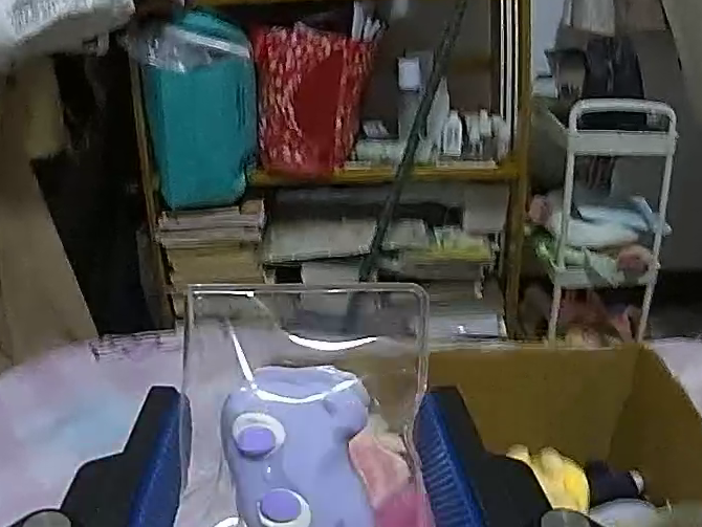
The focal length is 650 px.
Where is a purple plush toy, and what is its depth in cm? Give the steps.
Pixel: (287, 426)
Opposite edges: (228, 466), (349, 461)
Apparent size = √((349 − 228)² + (466 − 461)²) = 121 px
Actual size ≈ 2.2 cm
Distance from the camera = focal length × actual size / apparent size = 650 × 2.2 / 121 = 11.8 cm
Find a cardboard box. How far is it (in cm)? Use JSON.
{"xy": [618, 408], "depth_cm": 38.0}
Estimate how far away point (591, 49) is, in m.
0.98
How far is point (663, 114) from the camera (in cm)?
90.0
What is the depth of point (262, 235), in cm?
118.3
